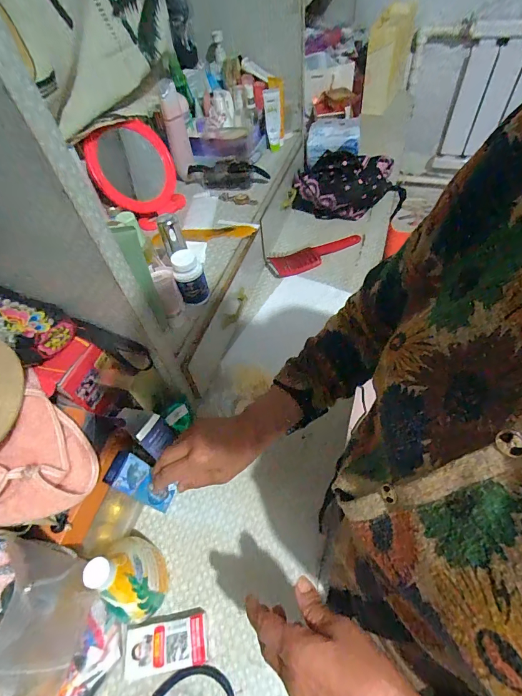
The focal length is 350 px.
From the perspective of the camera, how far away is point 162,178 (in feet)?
2.585

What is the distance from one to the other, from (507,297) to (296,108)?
0.963m

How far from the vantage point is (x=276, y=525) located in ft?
1.744

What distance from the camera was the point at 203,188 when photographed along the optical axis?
2.650ft

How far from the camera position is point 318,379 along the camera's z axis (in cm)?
41.7

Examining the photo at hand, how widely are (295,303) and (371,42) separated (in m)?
1.187

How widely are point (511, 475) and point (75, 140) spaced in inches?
28.90

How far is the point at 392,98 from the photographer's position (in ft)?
4.659

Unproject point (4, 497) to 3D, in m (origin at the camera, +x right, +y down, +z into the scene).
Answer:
(-0.279, 0.162, 0.383)

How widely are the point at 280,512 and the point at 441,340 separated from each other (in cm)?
40.7

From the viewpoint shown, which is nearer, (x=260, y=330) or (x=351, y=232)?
(x=260, y=330)

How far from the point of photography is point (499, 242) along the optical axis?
0.210 meters

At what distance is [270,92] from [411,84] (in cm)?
112.2

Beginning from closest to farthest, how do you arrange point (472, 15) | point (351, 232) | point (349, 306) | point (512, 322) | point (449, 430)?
point (512, 322)
point (449, 430)
point (349, 306)
point (351, 232)
point (472, 15)

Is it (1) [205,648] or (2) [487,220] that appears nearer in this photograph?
(2) [487,220]

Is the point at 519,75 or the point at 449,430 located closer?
the point at 449,430

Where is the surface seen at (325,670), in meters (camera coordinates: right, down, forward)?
(0.046, 0.230, 0.252)

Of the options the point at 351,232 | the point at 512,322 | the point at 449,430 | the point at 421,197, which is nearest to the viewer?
the point at 512,322

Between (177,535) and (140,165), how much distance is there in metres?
0.707

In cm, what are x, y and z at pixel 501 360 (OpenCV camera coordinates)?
(13.2, 0.7, 19.4)

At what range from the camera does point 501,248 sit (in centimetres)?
20.7

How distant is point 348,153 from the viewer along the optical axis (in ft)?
3.167

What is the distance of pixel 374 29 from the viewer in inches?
52.07
